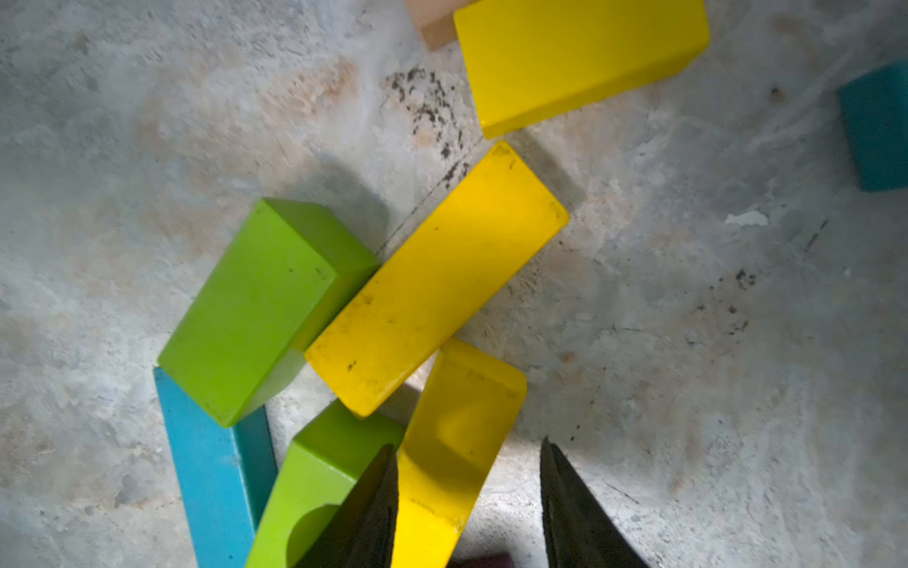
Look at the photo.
If the arm picks up the blue block at (225,464) and sets it down on the yellow block at (499,216), is its sideways motion in the image leftward? -> no
If the blue block at (225,464) and the yellow block at (499,216) traded places, would the yellow block at (499,216) then be on the left or right of the blue block at (225,464) in the photo? -> left
